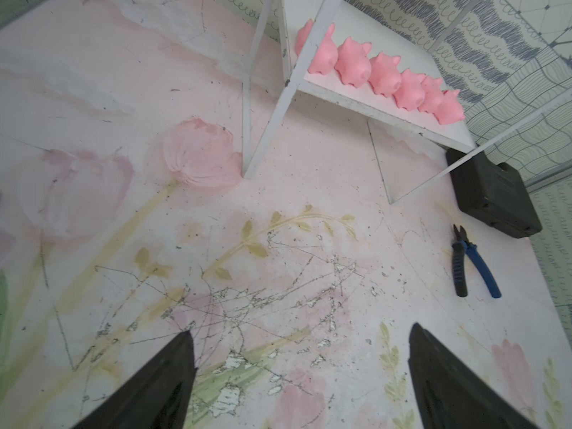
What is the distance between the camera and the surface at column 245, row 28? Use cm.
approximately 48.3 centimetres
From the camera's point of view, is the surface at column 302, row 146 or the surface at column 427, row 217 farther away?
the surface at column 427, row 217
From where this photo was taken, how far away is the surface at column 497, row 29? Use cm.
approximately 43.6 centimetres
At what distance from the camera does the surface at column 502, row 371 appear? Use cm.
approximately 39.3 centimetres
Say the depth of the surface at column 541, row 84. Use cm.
approximately 49.6 centimetres
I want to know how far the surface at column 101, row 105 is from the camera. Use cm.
approximately 30.4 centimetres
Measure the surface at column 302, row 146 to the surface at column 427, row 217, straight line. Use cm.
approximately 29.7 centimetres
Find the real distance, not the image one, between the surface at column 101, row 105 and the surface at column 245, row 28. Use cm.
approximately 32.3 centimetres
